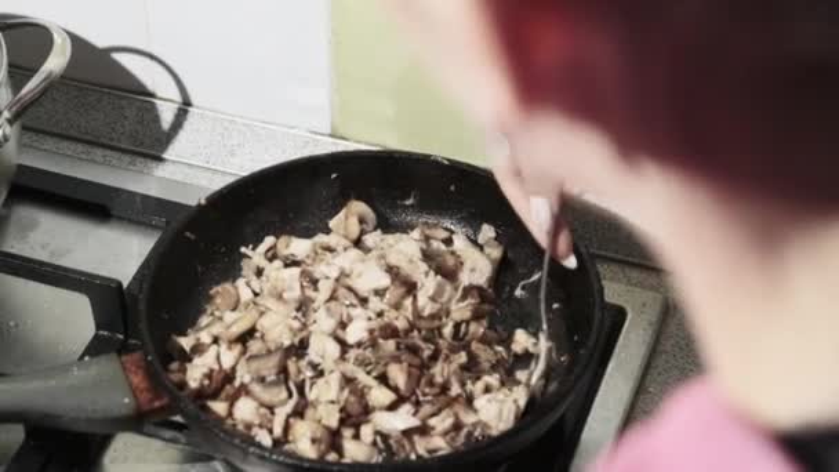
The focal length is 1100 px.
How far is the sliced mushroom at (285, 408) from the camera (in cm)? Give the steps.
Edge pixels: (295, 385), (272, 436)
Real size ~ 3.6 cm
Size in pixels = sqrt((295 - 272)**2 + (436 - 385)**2) = 56 px
Depth = focal length * real size / size in pixels = 1100 * 3.6 / 56 = 70.7 cm
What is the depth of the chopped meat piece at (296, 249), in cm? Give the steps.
Edge pixels: (275, 247), (313, 248)
Real size ~ 2.9 cm
Size in pixels = sqrt((313 - 275)**2 + (248 - 247)**2) = 38 px
Depth = focal length * real size / size in pixels = 1100 * 2.9 / 38 = 83.9 cm
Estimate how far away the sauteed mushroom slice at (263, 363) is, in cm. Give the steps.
Edge pixels: (245, 367), (285, 360)
Real size ~ 2.7 cm
Size in pixels = sqrt((285 - 245)**2 + (367 - 360)**2) = 41 px
Depth = focal length * real size / size in pixels = 1100 * 2.7 / 41 = 72.4 cm
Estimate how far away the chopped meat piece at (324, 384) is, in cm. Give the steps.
Edge pixels: (311, 386), (343, 386)
Real size ~ 2.1 cm
Size in pixels = 343 - 311 = 32 px
Depth = focal length * real size / size in pixels = 1100 * 2.1 / 32 = 72.2 cm
